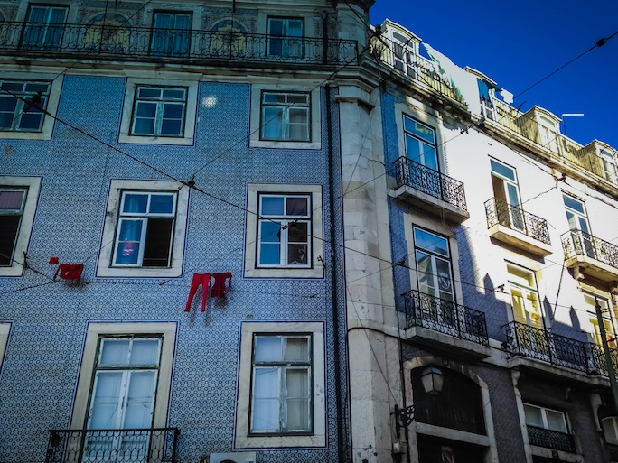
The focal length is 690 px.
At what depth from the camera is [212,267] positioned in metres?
12.7

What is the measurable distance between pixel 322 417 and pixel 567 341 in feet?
23.9

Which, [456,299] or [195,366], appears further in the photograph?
[456,299]

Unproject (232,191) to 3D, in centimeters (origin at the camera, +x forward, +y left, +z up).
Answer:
(1356, 149, 77)

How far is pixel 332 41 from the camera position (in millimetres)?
15787

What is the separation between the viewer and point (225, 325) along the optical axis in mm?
12139

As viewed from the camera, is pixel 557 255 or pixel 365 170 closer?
pixel 365 170

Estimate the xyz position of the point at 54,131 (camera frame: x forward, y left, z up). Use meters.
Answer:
(13.97, 5.08, 2.00)

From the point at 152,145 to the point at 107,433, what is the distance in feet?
18.7

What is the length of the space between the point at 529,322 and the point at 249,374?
7.23 meters

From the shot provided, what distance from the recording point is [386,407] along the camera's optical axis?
1186 cm

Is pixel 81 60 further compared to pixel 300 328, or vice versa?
pixel 81 60

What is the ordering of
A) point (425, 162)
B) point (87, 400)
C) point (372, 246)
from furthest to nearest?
1. point (425, 162)
2. point (372, 246)
3. point (87, 400)

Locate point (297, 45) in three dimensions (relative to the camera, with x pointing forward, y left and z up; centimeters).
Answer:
(1581, 25, 422)

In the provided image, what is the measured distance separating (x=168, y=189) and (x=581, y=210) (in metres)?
11.8

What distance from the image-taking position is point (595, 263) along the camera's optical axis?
57.0ft

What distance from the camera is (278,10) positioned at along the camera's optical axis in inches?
636

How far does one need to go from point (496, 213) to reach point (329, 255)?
17.3 feet

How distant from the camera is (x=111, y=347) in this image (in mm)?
11924

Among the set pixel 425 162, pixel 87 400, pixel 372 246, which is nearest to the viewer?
pixel 87 400

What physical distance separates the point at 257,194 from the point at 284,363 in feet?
11.3

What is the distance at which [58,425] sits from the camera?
11.1m

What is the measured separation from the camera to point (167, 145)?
14.0 meters
